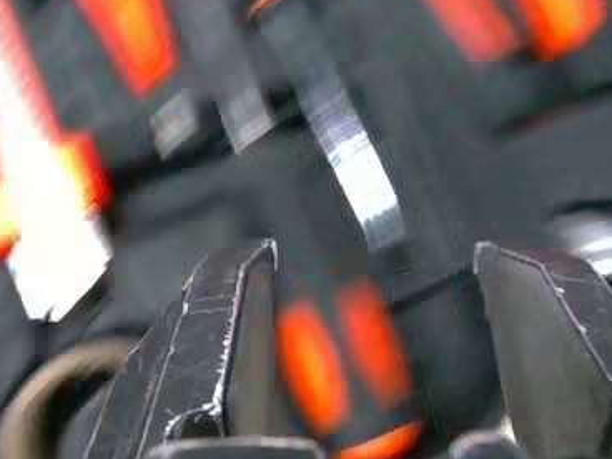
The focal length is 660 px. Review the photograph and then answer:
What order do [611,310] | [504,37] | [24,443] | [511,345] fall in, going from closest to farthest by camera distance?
[611,310], [511,345], [24,443], [504,37]

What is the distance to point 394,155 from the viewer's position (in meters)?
0.179

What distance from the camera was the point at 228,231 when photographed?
0.169 metres

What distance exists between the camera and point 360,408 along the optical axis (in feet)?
0.519

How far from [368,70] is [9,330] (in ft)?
0.377

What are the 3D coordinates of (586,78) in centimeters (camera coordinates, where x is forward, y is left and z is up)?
(18.9, -8.2, 4.4)

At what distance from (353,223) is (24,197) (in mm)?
84

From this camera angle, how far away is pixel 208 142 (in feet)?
0.579

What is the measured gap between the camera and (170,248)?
167 mm

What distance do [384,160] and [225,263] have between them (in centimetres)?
9.6

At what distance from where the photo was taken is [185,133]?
0.580 feet

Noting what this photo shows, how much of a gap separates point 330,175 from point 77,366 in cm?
7.9

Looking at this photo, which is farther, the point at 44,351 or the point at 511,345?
the point at 44,351

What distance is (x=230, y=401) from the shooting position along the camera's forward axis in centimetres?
6.4

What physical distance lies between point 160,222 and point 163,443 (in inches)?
4.46

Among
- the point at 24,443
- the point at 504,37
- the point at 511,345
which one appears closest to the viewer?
the point at 511,345

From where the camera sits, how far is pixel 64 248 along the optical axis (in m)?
0.166

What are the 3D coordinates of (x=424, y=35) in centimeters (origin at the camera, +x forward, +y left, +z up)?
(18.8, -3.4, 5.6)

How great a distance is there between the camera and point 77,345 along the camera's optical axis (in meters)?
0.159

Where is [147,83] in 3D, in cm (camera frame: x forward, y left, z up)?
(17.9, 4.3, 3.9)

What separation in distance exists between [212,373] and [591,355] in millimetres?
40

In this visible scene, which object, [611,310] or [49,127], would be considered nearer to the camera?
[611,310]

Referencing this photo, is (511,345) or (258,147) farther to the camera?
(258,147)
